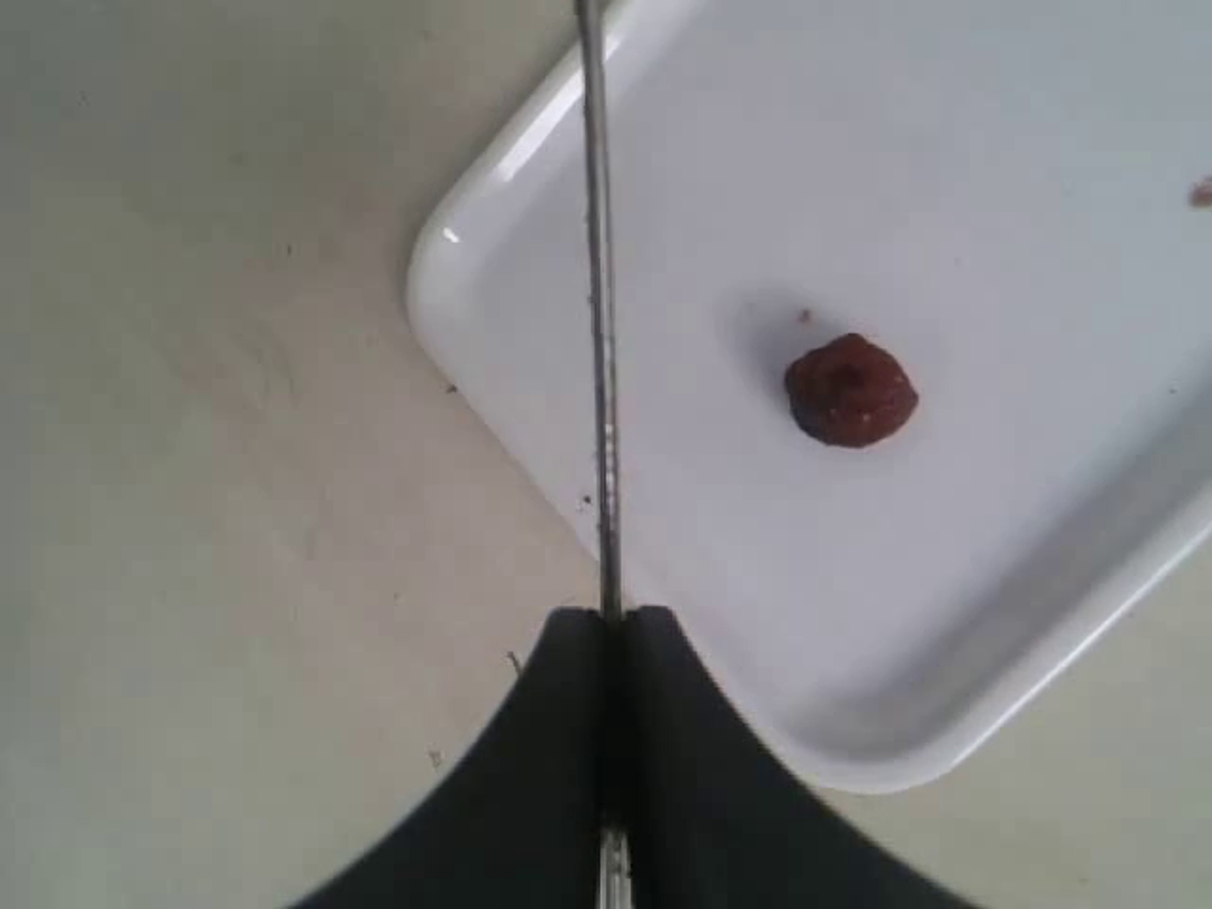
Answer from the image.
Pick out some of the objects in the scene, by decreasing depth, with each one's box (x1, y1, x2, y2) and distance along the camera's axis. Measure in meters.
- white tray: [409, 0, 1212, 792]; 0.209 m
- dark brown lump: [784, 333, 918, 449]; 0.198 m
- dark brown lump: [1189, 176, 1212, 208]; 0.191 m

